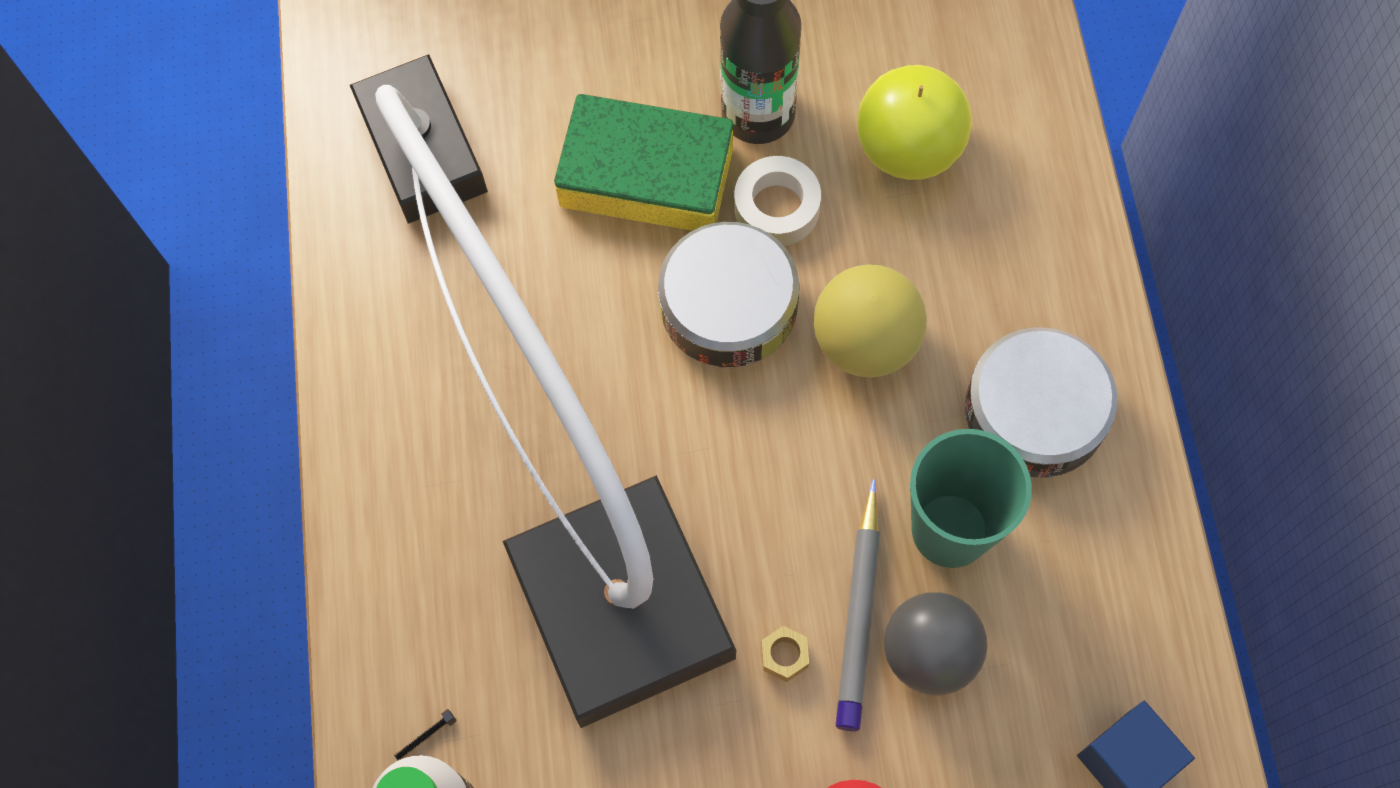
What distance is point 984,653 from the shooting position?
0.892m

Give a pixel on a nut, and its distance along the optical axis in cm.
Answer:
[792, 639], 92.4 cm

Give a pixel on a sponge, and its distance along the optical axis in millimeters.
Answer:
[644,162], 1007 millimeters

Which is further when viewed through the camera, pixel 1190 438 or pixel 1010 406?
pixel 1190 438

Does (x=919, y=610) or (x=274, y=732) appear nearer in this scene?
(x=919, y=610)

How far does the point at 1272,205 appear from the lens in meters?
1.359

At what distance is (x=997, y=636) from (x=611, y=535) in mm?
228

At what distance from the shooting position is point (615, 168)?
3.301 feet

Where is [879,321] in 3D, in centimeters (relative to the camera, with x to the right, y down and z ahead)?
(10.3, -4.1, 93.5)

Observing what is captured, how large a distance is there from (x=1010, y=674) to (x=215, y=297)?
1.071 m

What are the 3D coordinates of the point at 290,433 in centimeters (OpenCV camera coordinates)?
(-41.5, 4.0, 165.5)

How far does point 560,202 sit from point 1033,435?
1.071 feet

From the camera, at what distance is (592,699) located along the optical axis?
89.6 centimetres

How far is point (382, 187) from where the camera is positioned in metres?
1.043

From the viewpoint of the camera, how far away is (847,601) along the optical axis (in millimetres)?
943

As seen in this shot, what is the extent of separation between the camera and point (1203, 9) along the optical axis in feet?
4.785

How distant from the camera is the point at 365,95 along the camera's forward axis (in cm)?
103.3

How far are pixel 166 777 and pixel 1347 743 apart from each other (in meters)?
1.039

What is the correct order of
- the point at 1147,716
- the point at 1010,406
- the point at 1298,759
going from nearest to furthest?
the point at 1147,716 → the point at 1010,406 → the point at 1298,759
